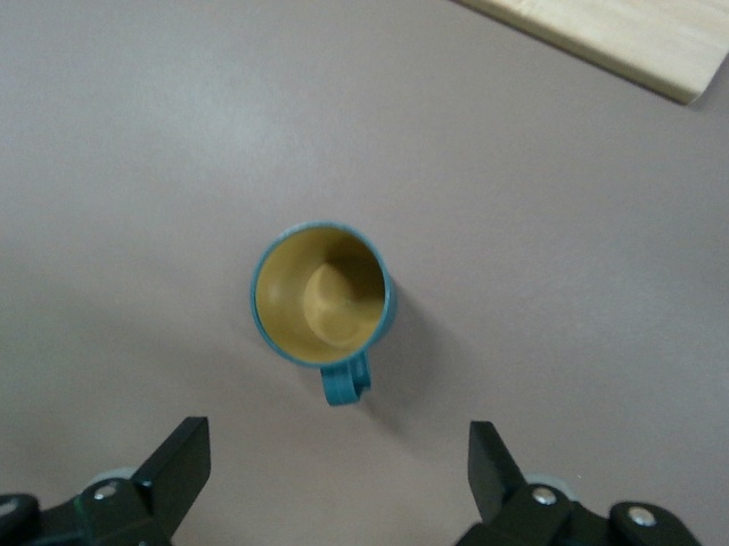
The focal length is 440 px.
Estimate depth: the spot at pixel x=395, y=501. Reply in plain English.
The range from the camera to the spot at pixel x=395, y=501 is 32.4 cm.
what is distance of the spot at pixel x=619, y=316 to the camera
Reply in plain English.
The distance between the lens and the spot at pixel x=619, y=316 is 31.8 cm.
i need the depth for the spot at pixel x=482, y=38
Reply in plain English.
Along the camera's viewing axis, the spot at pixel x=482, y=38 is 35.5 cm out.
Estimate how far from the lens the spot at pixel x=415, y=157 is. Reply in plain English.
From the look of it, the spot at pixel x=415, y=157 is 35.1 cm from the camera.
Looking at this photo, what's the depth of the spot at pixel x=378, y=288? Reply in plain English.
Seen from the camera, the spot at pixel x=378, y=288 lies at a depth of 34.4 cm.
how about the spot at pixel x=486, y=152, is it farther than 50 cm from the camera
True or false?
False.
How far away from the viewer does the spot at pixel x=199, y=371 sit? Reply in plain English.
Relative to the camera, the spot at pixel x=199, y=371 sits at a depth of 35.6 cm.
need distance the spot at pixel x=619, y=316 to the spot at pixel x=486, y=152
Reply in plain English.
From the spot at pixel x=619, y=316 to the spot at pixel x=486, y=152 it is 15.6 cm.
